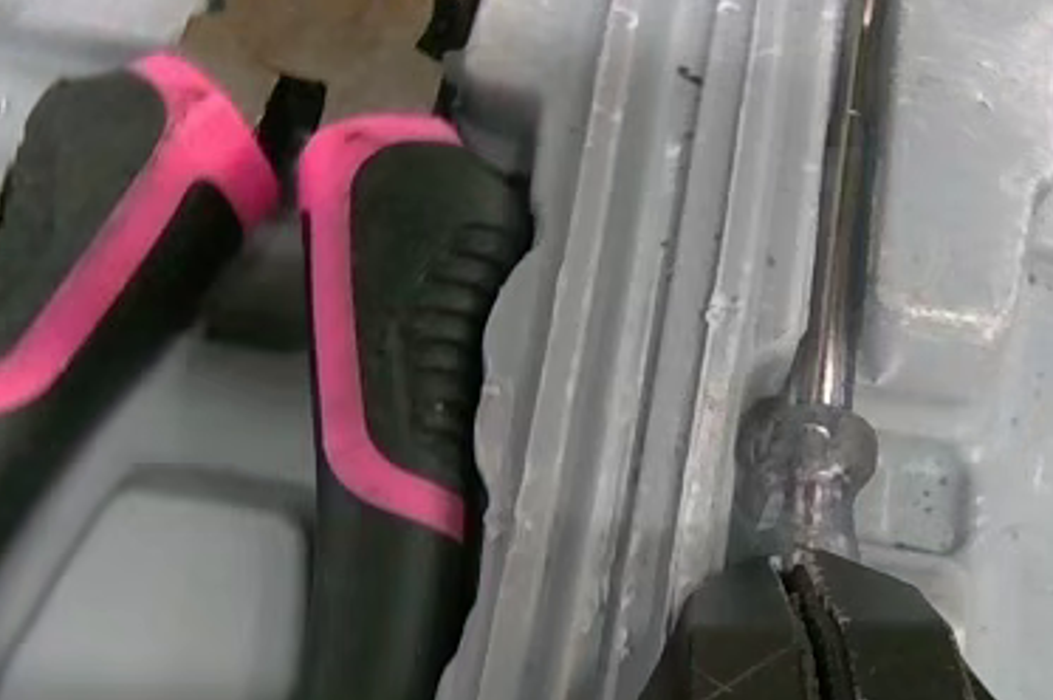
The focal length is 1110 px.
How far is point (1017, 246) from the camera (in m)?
0.124
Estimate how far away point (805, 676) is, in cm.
7.6
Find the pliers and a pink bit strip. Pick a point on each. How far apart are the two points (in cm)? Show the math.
Pliers: at (139, 182), depth ≈ 10.7 cm
Pink bit strip: at (210, 148), depth ≈ 10.9 cm
Difference in the image plane ≈ 0.7 cm
Depth difference = 10.9 − 10.7 = 0.2 cm
Straight-line distance = √(difference in the image plane² + depth difference²) = √(0.7² + 0.2²) = 0.7 cm
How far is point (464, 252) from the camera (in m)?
0.110
